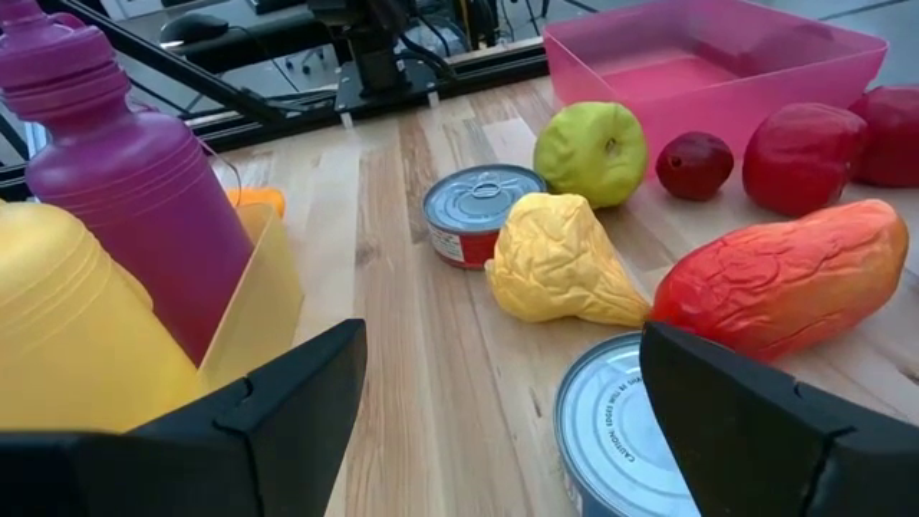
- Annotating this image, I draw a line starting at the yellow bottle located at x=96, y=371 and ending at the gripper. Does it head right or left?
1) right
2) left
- 1)
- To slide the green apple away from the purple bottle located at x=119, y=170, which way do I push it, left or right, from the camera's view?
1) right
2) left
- 1)
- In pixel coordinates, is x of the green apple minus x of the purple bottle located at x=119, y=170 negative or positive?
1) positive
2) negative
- 1)
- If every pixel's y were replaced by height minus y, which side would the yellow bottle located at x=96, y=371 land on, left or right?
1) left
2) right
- 1)
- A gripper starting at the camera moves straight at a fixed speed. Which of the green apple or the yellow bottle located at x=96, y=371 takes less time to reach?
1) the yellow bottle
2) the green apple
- 1)
